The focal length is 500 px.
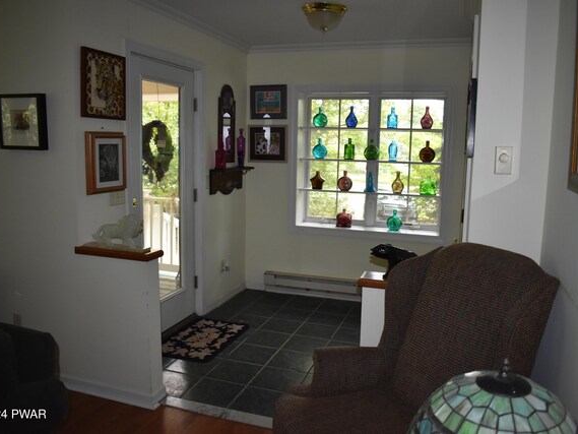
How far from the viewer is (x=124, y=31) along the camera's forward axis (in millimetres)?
3178

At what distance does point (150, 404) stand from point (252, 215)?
2591mm

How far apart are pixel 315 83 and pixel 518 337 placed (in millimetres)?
3632

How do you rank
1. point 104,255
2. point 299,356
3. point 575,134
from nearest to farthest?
point 575,134 → point 104,255 → point 299,356

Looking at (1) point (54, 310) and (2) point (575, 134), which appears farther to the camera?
(1) point (54, 310)

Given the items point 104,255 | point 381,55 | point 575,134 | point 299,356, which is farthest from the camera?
point 381,55

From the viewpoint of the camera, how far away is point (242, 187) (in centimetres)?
500

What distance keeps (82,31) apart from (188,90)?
47.5 inches

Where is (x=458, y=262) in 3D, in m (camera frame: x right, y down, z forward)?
(0.64, 0.17, 1.90)

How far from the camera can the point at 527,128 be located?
2.06m

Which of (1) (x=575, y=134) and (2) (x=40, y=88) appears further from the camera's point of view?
(2) (x=40, y=88)

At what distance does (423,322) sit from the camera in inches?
75.6

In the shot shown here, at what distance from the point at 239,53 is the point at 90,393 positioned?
3213 millimetres

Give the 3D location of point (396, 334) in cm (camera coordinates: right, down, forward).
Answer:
(44, 48, 205)

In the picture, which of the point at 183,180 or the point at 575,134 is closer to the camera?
the point at 575,134

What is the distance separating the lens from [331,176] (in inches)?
194

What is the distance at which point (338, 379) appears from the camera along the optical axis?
1957 mm

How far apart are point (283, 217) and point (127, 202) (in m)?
2.01

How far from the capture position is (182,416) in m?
2.71

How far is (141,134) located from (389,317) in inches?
86.2

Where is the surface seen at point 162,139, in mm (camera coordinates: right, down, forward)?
(-932, -567, 3704)

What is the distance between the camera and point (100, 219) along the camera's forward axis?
302 cm

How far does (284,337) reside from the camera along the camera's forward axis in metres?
3.87
